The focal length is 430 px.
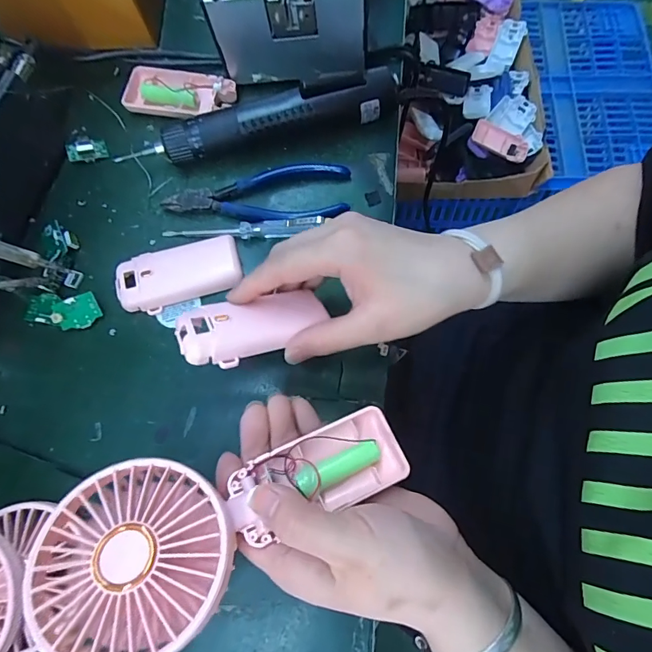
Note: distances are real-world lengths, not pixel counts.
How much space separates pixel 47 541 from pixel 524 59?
3.207 feet

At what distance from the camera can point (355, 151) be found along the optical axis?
1.248 ft

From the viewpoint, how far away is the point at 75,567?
19.8cm

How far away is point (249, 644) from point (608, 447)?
0.244 meters

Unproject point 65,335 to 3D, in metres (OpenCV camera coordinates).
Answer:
(-0.195, 0.008, 0.337)

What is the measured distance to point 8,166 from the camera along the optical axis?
0.360 m

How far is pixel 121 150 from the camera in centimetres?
39.5

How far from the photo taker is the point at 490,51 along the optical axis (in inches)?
30.42

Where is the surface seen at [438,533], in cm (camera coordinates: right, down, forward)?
(6.0, 11.0, 22.2)

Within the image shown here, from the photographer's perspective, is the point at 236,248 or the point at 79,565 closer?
the point at 79,565

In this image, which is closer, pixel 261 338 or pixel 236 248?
pixel 261 338

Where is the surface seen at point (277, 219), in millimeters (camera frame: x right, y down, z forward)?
(-38, -85, 353)

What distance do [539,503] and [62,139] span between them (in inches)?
18.66

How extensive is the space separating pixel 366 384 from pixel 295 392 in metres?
0.053

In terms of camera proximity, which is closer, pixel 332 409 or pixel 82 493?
pixel 82 493

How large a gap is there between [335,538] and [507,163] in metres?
0.690

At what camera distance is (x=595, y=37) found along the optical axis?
0.854 meters

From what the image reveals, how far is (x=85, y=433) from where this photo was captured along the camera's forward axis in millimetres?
317

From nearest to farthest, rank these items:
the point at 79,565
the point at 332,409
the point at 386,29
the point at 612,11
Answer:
the point at 79,565 < the point at 332,409 < the point at 386,29 < the point at 612,11

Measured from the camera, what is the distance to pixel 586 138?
0.761 meters

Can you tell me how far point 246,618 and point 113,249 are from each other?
289mm

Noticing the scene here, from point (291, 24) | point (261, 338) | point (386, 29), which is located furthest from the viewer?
point (386, 29)

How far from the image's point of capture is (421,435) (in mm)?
366
